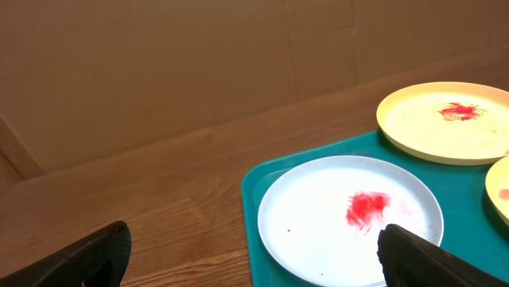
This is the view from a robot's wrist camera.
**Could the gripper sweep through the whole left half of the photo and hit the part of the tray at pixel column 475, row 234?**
No.

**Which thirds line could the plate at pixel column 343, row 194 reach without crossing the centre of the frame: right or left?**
Right.

